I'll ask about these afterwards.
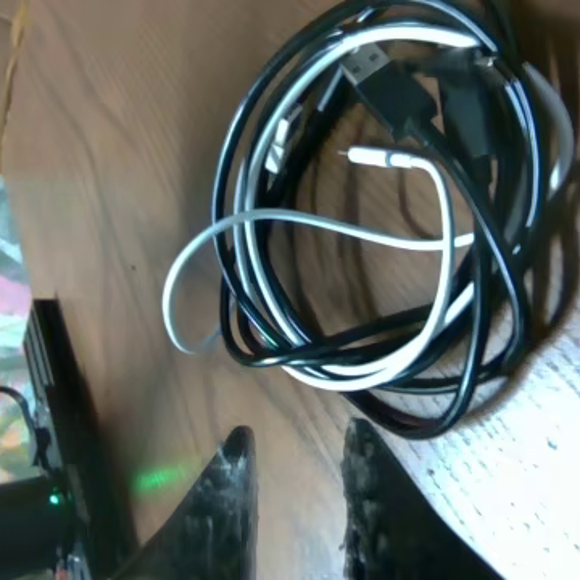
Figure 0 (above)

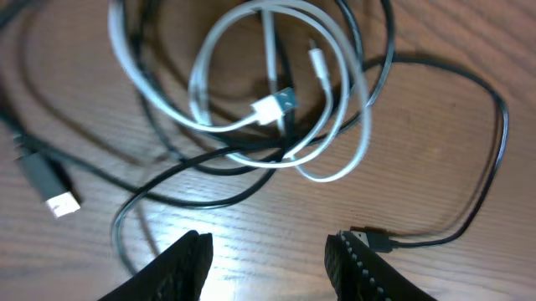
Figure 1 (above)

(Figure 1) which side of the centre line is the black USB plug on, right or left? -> left
